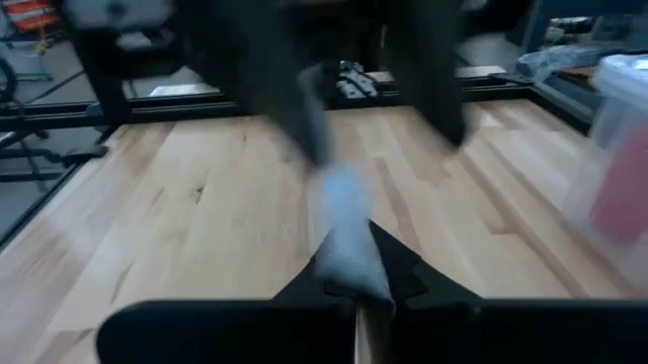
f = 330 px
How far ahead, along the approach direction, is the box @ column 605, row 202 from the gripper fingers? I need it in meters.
0.174
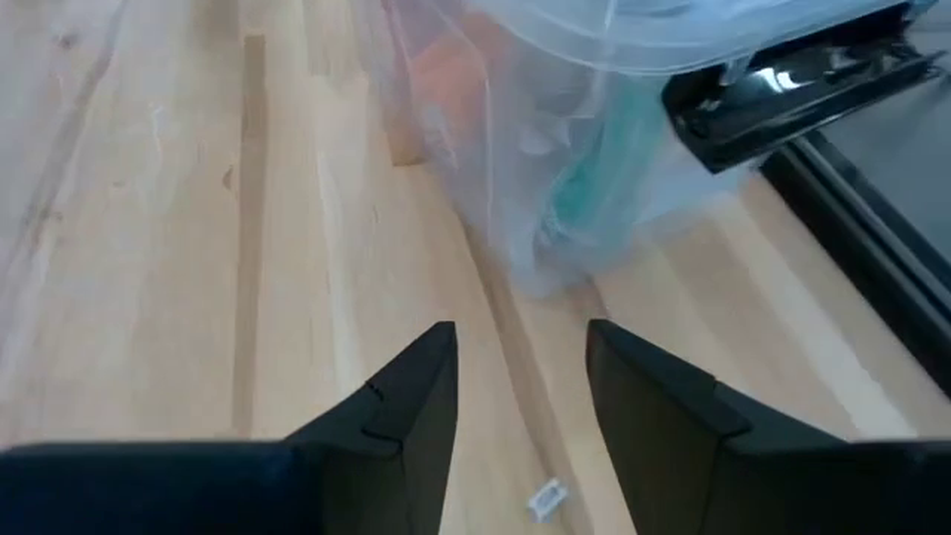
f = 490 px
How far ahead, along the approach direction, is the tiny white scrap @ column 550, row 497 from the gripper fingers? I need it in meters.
0.051
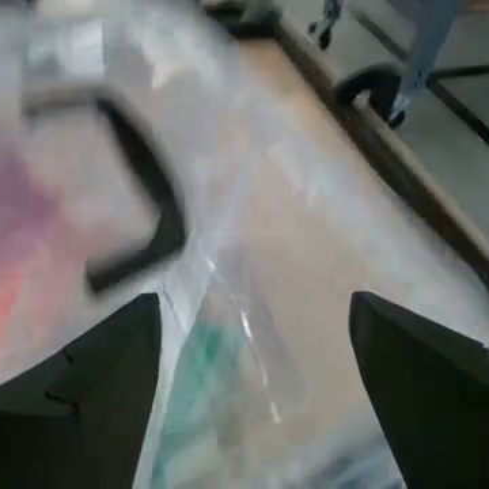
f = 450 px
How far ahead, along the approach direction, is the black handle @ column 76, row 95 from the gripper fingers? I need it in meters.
0.376
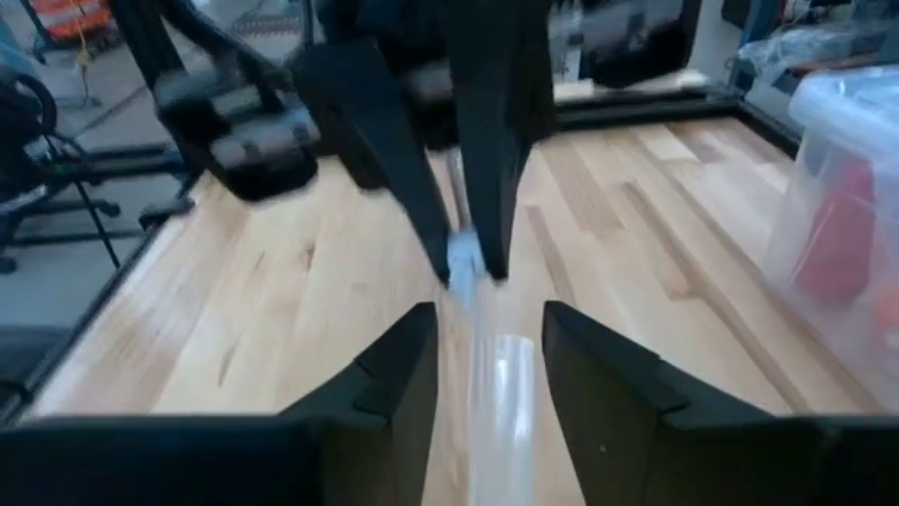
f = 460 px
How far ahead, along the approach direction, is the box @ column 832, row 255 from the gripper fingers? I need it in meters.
0.189
